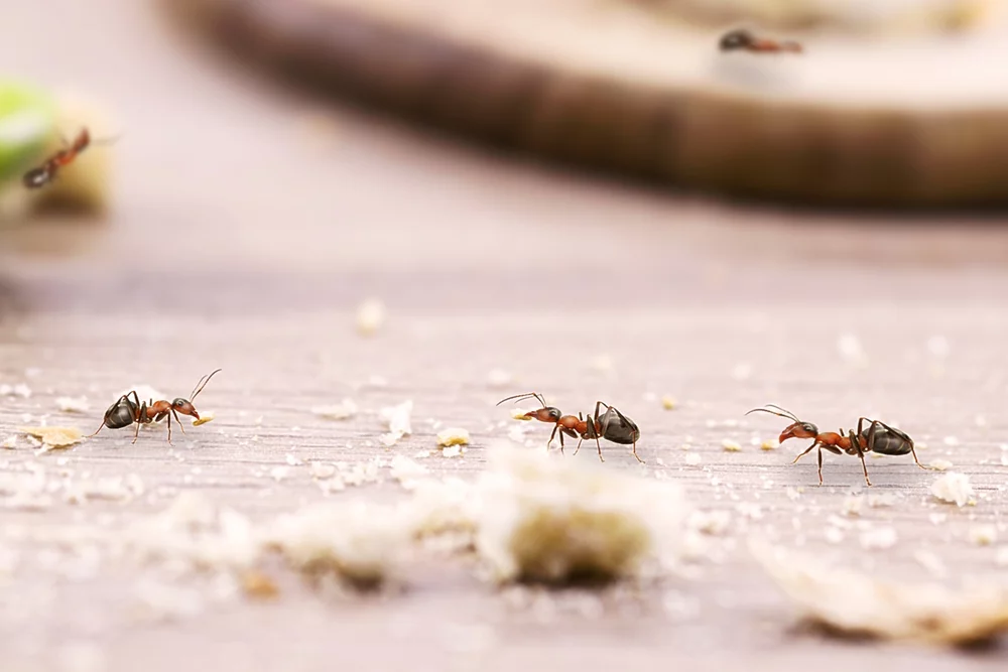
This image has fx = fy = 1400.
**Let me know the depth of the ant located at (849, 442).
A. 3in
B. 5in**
A. 3in

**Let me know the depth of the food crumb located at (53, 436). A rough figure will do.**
3in

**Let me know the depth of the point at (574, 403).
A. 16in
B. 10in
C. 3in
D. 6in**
C. 3in

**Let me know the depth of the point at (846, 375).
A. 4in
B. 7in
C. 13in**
A. 4in

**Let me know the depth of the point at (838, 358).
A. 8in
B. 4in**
B. 4in

